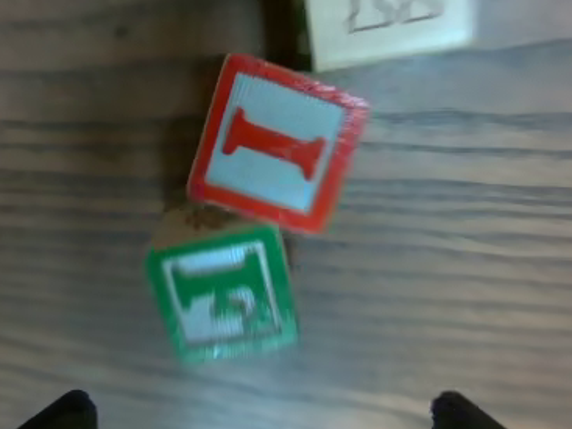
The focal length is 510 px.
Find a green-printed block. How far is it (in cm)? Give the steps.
Location: (220, 294)
Edges: (158, 305), (288, 281)
Span in pixels = sqrt((288 - 158)**2 + (305 - 281)**2) = 132 px
Actual span ~ 2.9 cm
Distance = focal length * actual span / span in pixels = 510 * 2.9 / 132 = 11.2 cm
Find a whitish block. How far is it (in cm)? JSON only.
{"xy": [387, 8], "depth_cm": 9.2}
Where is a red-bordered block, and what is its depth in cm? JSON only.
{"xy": [278, 141], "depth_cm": 10.0}
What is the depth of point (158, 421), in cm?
16.0
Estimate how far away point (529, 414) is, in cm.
15.9
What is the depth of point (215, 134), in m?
0.099
